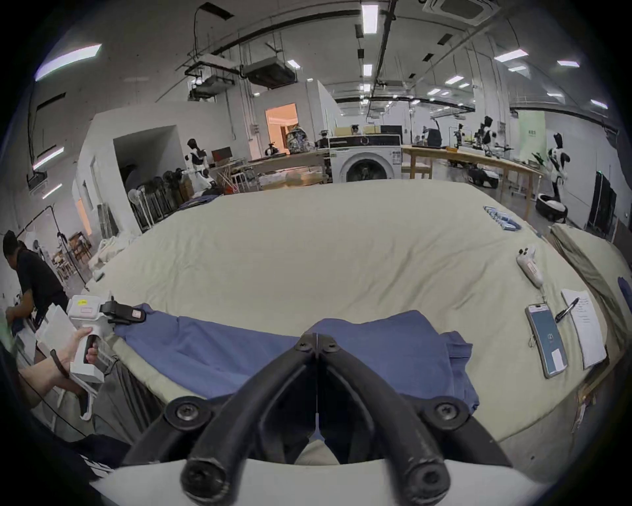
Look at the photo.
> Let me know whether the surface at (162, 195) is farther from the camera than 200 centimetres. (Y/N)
Y
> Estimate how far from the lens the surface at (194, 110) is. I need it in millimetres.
3723 millimetres
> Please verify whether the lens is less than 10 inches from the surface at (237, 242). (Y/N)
N
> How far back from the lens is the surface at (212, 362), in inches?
9.2 inches
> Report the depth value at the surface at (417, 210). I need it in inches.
23.6 inches
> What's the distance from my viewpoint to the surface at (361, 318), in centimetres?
28.6 centimetres
